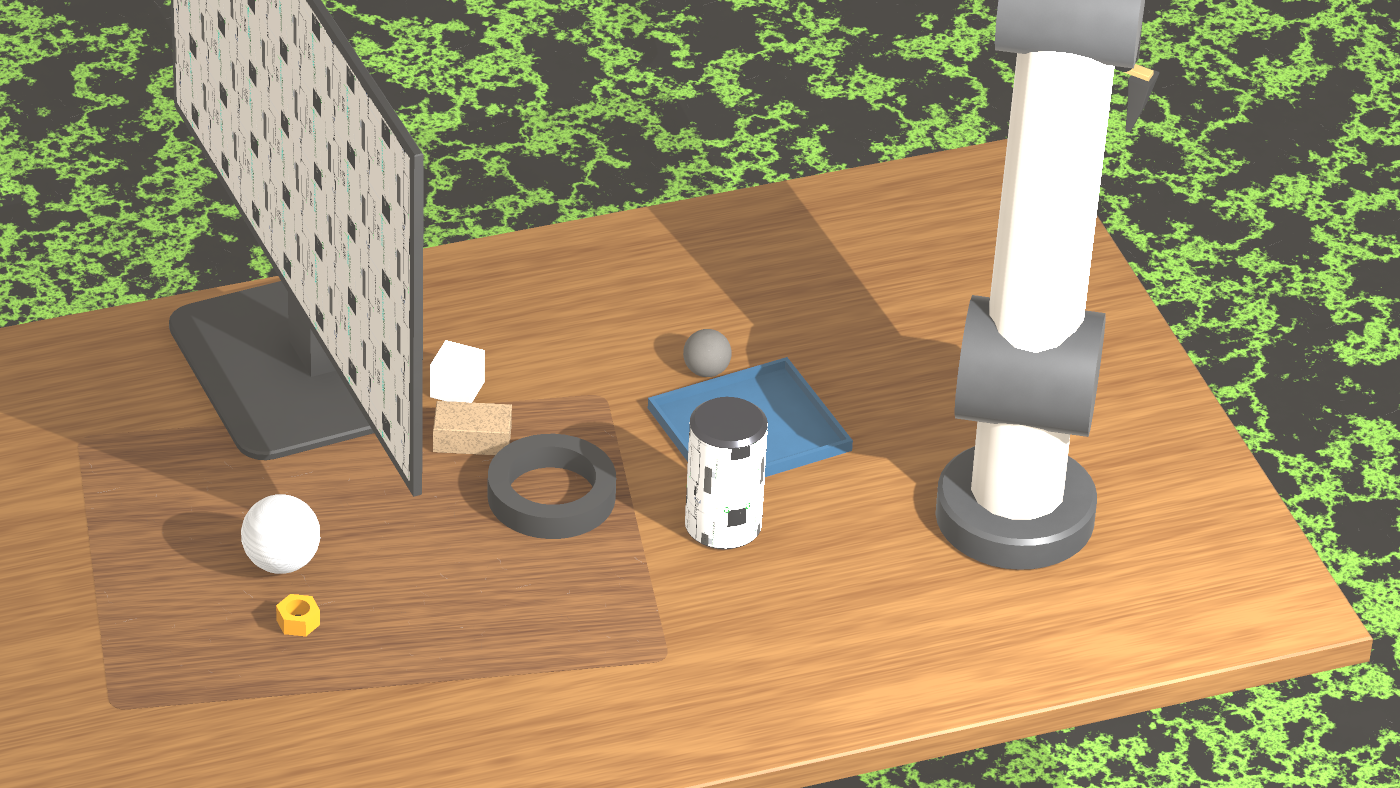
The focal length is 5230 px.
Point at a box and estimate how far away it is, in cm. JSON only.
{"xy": [471, 427], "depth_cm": 453.9}
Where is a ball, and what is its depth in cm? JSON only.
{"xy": [707, 353], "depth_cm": 461.7}
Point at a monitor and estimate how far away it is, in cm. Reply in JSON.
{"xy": [315, 228], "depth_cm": 444.8}
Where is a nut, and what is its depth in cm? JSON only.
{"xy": [298, 608], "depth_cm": 438.4}
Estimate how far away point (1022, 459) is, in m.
4.419
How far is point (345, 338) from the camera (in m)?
4.445
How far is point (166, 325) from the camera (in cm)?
467.3
